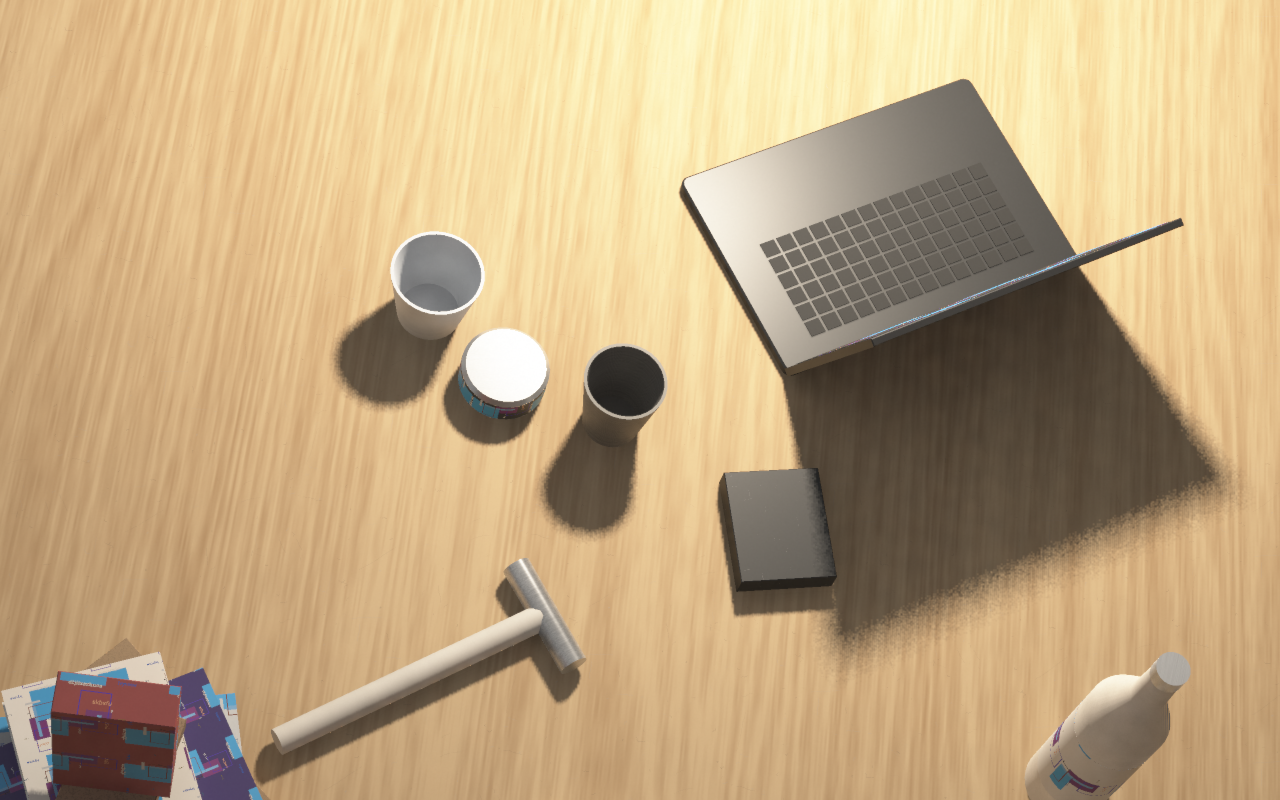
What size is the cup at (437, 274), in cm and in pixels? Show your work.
Real size ~ 9.8 cm
Opposite edges: (430, 232), (447, 334)
Size in the image = sqrt((447 - 430)**2 + (334 - 232)**2) = 103 px
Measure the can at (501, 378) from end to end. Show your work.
Real size ~ 9.0 cm
Opposite edges: (491, 417), (516, 329)
Size in the image = sqrt((516 - 491)**2 + (417 - 329)**2) = 91 px
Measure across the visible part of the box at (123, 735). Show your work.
Real size ~ 9.8 cm
Opposite edges: (51, 726), (176, 742)
Size in the image = sqrt((176 - 51)**2 + (742 - 726)**2) = 126 px
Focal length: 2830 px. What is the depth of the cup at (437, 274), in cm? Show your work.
Distance from the camera = focal length * real size / size in the image = 2830 * 9.8 / 103 = 269.3 cm
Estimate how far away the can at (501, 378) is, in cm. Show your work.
Distance from the camera = focal length * real size / size in the image = 2830 * 9.0 / 91 = 279.9 cm
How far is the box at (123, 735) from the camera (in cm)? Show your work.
Distance from the camera = focal length * real size / size in the image = 2830 * 9.8 / 126 = 220.1 cm
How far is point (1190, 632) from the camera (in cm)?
272.4
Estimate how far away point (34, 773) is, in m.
2.364
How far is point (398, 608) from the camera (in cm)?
259.4
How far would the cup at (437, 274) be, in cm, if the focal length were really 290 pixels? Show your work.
Distance from the camera = focal length * real size / size in the image = 290 * 9.8 / 103 = 27.6 cm
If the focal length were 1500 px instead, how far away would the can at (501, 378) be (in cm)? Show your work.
Distance from the camera = focal length * real size / size in the image = 1500 * 9.0 / 91 = 148.4 cm
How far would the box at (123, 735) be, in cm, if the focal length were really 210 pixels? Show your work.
Distance from the camera = focal length * real size / size in the image = 210 * 9.8 / 126 = 16.3 cm
